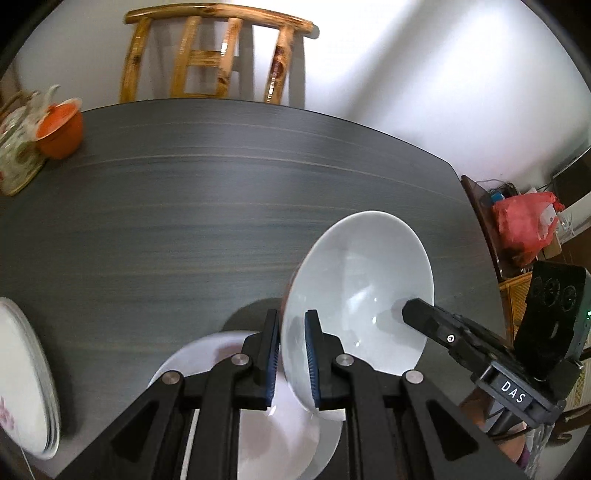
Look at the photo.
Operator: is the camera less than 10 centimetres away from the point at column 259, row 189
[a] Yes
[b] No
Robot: b
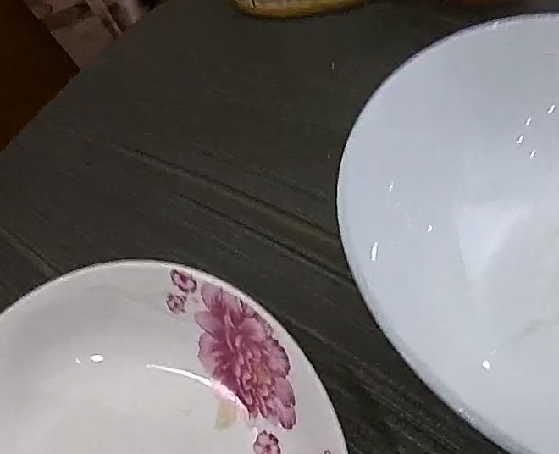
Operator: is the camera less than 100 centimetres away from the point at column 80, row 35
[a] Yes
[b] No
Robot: a
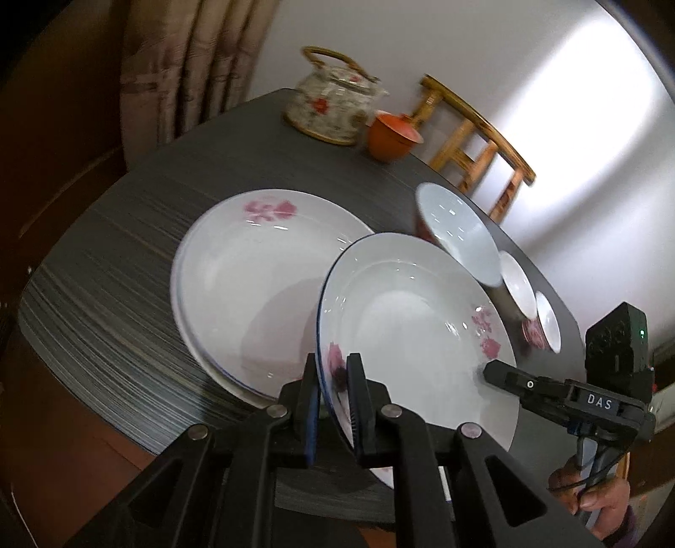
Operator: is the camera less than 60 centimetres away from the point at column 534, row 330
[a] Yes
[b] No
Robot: a
